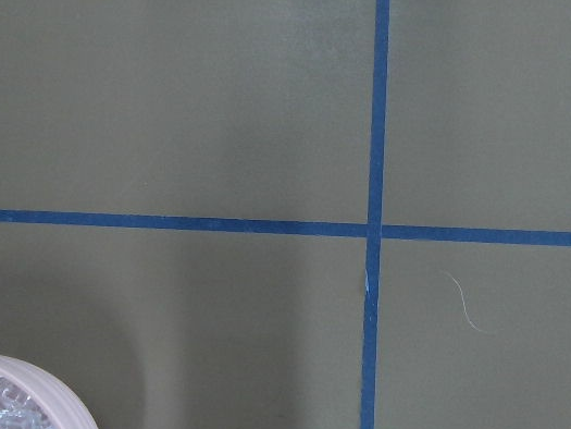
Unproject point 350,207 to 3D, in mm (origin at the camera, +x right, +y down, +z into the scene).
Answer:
(49, -5, 380)

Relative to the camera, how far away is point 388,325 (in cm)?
37.1

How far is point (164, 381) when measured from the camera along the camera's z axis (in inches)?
15.05

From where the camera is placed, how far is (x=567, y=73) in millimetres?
372

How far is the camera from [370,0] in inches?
15.34

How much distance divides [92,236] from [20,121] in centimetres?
11.6

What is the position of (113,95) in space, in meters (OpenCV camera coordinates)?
(-0.139, -0.096, 0.402)

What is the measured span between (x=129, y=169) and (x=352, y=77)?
0.618 feet

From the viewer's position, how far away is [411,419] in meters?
0.36

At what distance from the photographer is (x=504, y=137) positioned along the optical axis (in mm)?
373

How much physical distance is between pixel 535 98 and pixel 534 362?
0.19 m

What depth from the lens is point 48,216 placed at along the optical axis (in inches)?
15.76

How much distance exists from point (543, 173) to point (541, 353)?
0.13 metres

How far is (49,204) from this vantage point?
1.315 ft

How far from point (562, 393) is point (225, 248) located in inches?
10.31

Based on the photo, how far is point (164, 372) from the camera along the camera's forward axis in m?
0.38

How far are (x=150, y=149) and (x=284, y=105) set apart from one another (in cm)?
11.2

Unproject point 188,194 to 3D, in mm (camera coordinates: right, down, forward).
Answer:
(-76, -16, 391)
